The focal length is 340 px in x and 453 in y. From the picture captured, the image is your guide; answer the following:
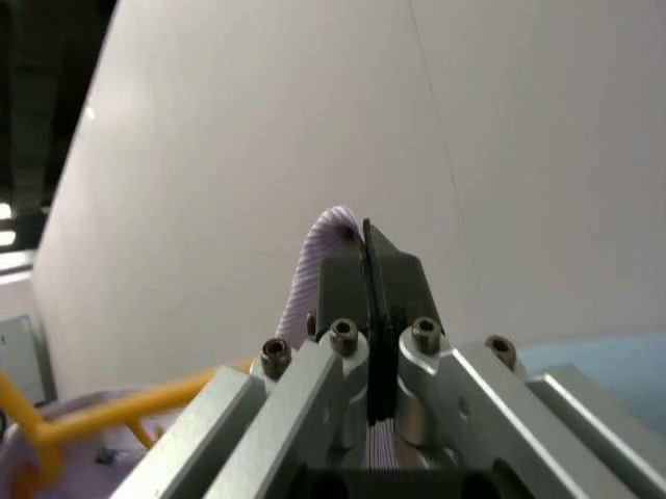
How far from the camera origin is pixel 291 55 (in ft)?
2.934

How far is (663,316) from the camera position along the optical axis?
1.500 ft

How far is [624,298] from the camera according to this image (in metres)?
0.483

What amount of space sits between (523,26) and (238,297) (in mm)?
973

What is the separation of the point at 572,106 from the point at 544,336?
276mm

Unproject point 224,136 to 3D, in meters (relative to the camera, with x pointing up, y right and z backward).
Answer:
(0.284, -0.348, -1.127)

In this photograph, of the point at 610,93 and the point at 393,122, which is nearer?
the point at 610,93

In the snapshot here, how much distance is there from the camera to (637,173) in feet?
1.537

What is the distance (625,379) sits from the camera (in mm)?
474

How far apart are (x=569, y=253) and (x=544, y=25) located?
27.4cm

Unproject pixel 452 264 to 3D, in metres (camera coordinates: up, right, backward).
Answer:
(-0.021, 0.240, -0.658)

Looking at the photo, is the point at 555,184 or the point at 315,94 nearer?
the point at 555,184

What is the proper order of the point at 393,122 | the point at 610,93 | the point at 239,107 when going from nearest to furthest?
the point at 610,93, the point at 393,122, the point at 239,107

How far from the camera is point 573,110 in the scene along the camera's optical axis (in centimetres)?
51.3

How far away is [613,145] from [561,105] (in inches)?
3.29

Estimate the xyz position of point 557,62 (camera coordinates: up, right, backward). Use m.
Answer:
(0.220, 0.357, -0.524)

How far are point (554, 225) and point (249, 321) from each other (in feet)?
2.937

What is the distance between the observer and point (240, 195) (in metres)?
1.108

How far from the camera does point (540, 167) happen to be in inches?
21.60

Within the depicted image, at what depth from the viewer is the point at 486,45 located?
0.592 m

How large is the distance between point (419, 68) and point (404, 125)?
87 millimetres

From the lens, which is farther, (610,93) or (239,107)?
(239,107)

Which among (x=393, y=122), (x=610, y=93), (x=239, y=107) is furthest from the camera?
(x=239, y=107)
